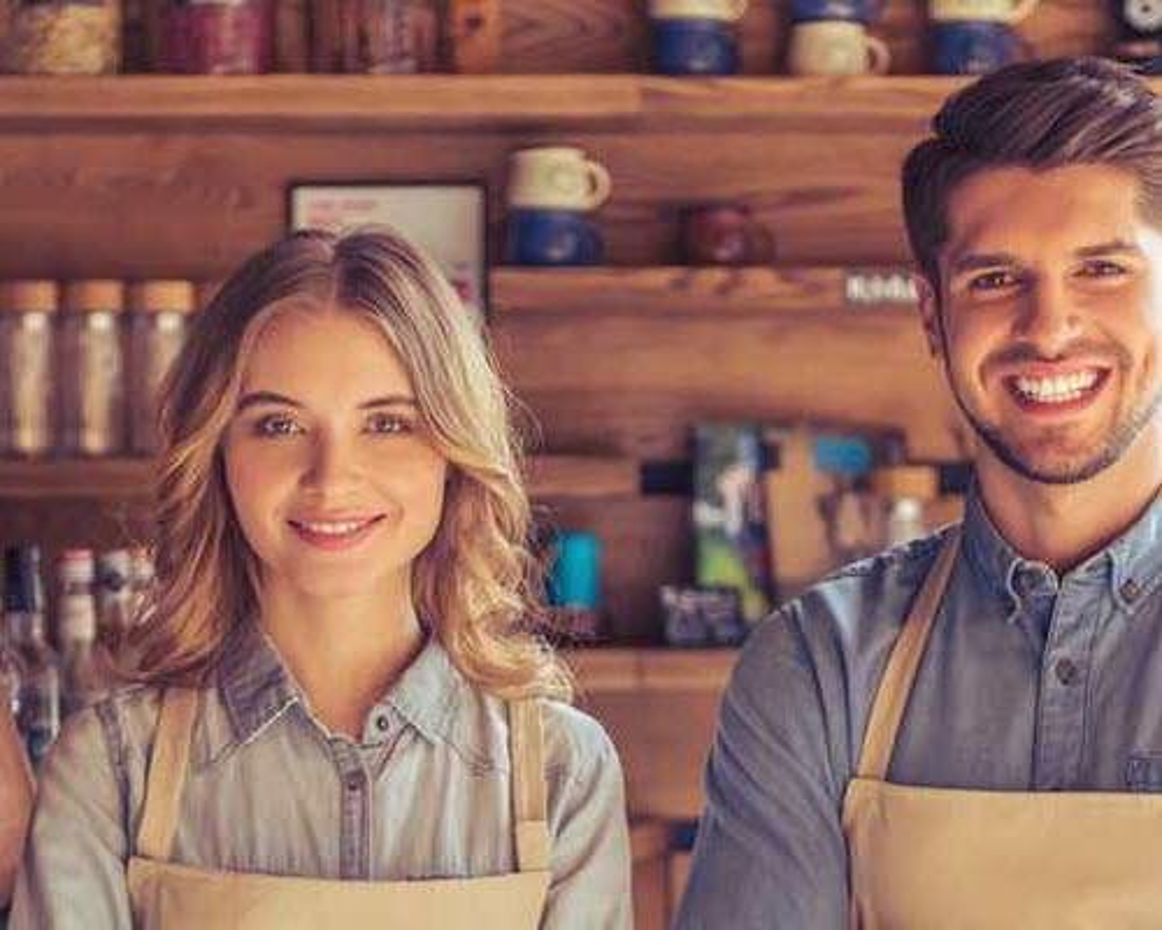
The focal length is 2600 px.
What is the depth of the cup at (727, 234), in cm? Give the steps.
Edge pixels: (681, 237), (772, 237)
Actual size ≈ 11.3 cm
Apparent size = 772 − 681 = 91 px
Depth = focal length × actual size / apparent size = 2600 × 11.3 / 91 = 322.9 cm
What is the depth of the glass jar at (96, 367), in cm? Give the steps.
Edge pixels: (92, 279), (92, 456)
Actual size ≈ 21.6 cm
Apparent size = 456 − 279 = 177 px
Depth = focal length × actual size / apparent size = 2600 × 21.6 / 177 = 317.3 cm
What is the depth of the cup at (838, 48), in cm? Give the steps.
Edge pixels: (787, 51), (889, 51)
Actual size ≈ 12.4 cm
Apparent size = 889 − 787 = 102 px
Depth = focal length × actual size / apparent size = 2600 × 12.4 / 102 = 316.1 cm
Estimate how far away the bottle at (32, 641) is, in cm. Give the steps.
Edge pixels: (8, 547), (44, 753)
Actual size ≈ 23.9 cm
Apparent size = √((44 − 8)² + (753 − 547)²) = 209 px
Depth = focal length × actual size / apparent size = 2600 × 23.9 / 209 = 297.3 cm
